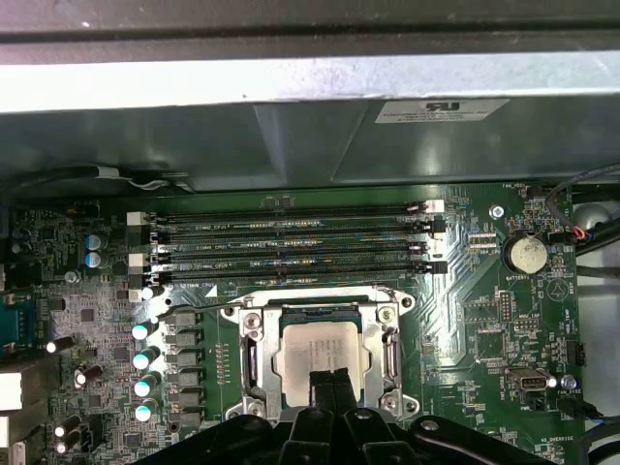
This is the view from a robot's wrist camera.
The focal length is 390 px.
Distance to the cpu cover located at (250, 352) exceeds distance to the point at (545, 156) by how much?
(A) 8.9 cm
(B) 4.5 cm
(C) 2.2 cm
(B) 4.5 cm
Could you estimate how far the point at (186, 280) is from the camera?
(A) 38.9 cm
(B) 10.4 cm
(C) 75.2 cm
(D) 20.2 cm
(D) 20.2 cm
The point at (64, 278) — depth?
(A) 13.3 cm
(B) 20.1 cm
(B) 20.1 cm
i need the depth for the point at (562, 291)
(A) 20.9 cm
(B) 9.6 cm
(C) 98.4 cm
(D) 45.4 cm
(A) 20.9 cm
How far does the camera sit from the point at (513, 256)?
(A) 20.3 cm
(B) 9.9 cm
(A) 20.3 cm
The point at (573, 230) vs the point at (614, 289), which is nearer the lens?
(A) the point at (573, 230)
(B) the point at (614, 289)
(A) the point at (573, 230)
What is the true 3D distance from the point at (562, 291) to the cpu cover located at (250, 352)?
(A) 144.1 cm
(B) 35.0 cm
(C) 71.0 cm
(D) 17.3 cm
(D) 17.3 cm
